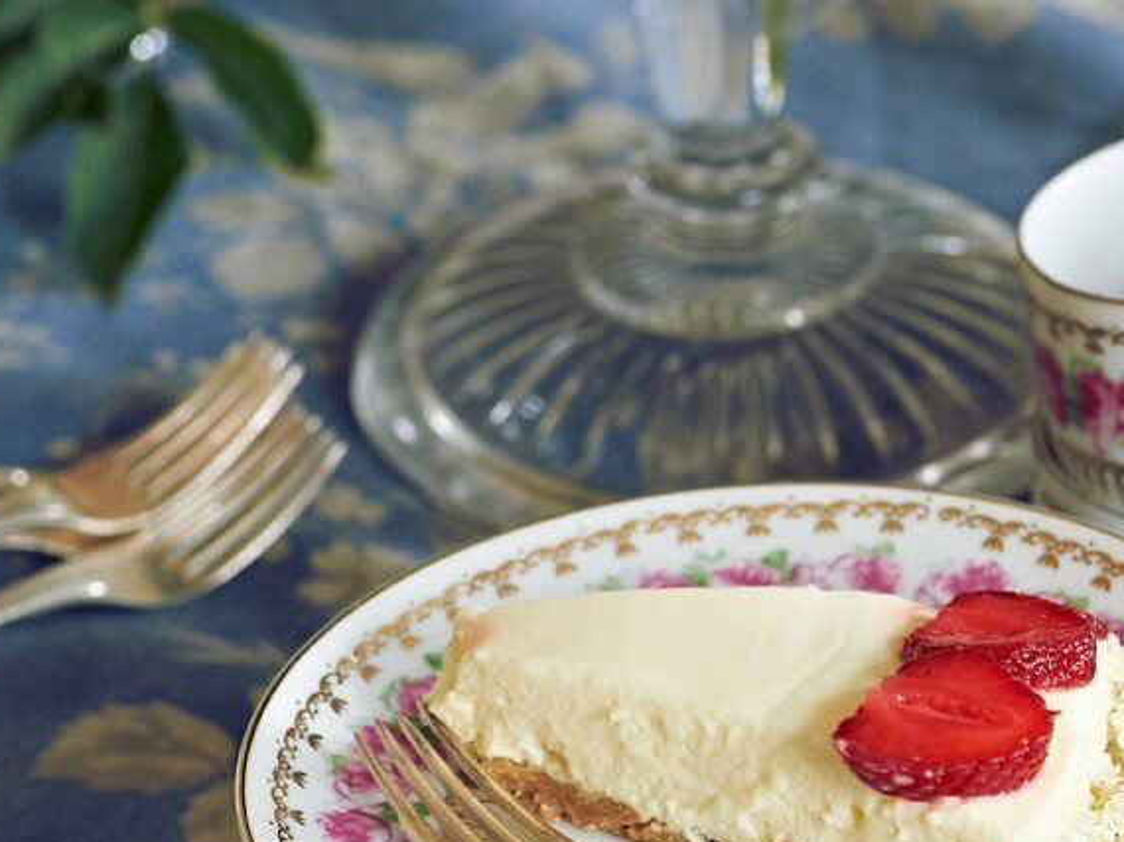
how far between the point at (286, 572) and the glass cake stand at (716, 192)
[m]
Just about 0.162m.
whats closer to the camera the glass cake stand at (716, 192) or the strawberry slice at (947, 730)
That's the strawberry slice.
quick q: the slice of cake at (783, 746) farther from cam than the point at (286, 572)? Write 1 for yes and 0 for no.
0
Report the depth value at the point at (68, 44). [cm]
Looks like 95.6cm.
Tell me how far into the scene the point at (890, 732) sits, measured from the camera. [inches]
25.4in.
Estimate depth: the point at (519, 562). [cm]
It's about 73.1cm away.
